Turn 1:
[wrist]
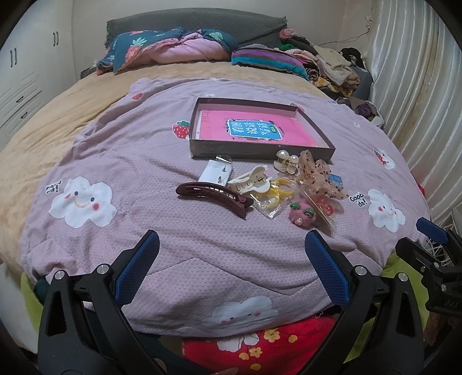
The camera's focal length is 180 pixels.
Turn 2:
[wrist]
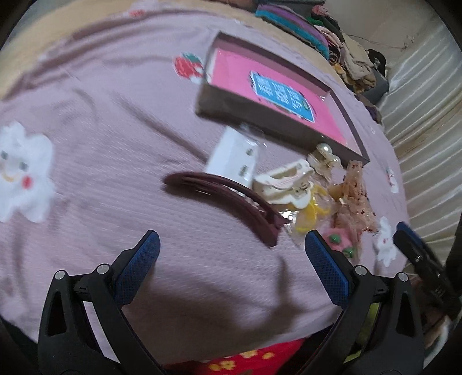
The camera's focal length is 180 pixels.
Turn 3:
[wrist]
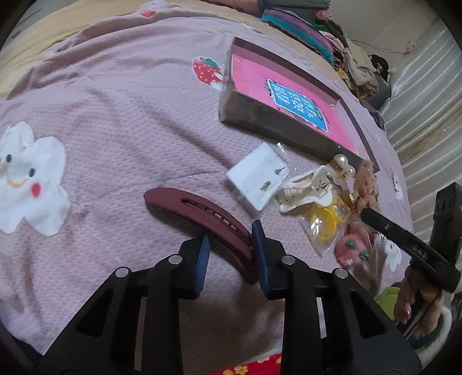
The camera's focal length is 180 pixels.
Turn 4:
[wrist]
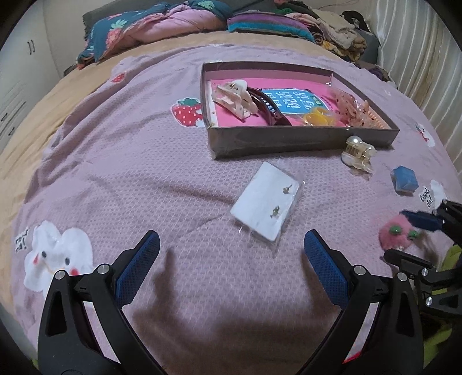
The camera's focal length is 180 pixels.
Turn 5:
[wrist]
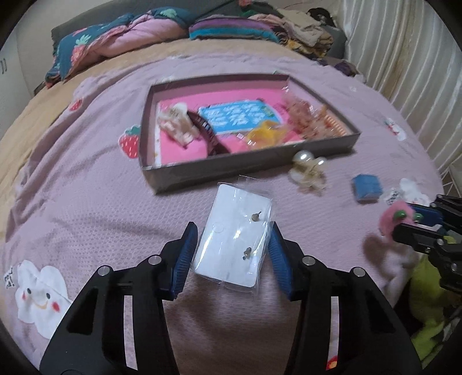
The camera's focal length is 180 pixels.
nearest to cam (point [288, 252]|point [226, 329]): point [288, 252]
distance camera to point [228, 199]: 0.120m
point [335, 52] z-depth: 1.227m
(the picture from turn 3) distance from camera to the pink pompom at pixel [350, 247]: 0.153m
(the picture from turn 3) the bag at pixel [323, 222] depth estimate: 0.168m
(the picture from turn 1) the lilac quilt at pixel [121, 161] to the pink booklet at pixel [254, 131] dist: 0.293m
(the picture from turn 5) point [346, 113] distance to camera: 0.316m
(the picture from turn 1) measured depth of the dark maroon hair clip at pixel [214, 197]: 0.255m
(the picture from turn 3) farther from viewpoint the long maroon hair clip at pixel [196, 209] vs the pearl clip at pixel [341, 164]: the pearl clip
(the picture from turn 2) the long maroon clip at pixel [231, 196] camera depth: 0.133m
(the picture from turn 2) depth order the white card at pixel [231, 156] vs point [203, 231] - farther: the white card at pixel [231, 156]
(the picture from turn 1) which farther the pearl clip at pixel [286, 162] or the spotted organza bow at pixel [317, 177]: the pearl clip
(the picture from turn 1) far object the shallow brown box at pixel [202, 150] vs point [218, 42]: point [218, 42]
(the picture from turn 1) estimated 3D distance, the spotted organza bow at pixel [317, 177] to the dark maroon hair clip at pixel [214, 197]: 0.157m
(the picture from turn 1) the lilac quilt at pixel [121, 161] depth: 0.280m
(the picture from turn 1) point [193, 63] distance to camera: 1.070m
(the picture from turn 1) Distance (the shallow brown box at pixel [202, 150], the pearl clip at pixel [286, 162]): 0.151m
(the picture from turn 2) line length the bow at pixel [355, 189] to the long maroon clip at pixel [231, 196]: 0.149m
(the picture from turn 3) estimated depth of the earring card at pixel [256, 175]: 0.146m
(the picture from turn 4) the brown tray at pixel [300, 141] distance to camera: 0.175m
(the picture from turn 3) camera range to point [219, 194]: 0.138m
